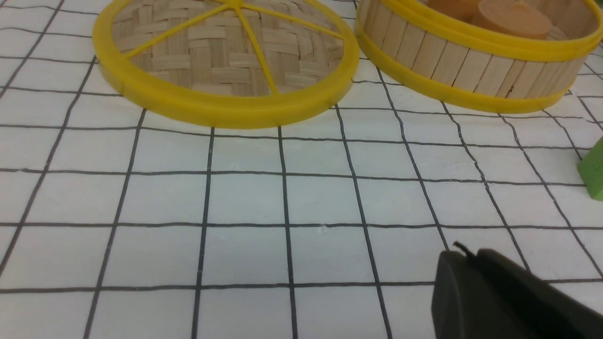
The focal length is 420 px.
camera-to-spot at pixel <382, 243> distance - 10 inches
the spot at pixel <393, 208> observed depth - 11 inches
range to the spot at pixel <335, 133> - 12 inches
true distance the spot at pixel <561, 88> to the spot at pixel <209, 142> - 12 inches
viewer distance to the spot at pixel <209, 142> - 11 inches
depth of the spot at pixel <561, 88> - 15 inches
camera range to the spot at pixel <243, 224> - 10 inches
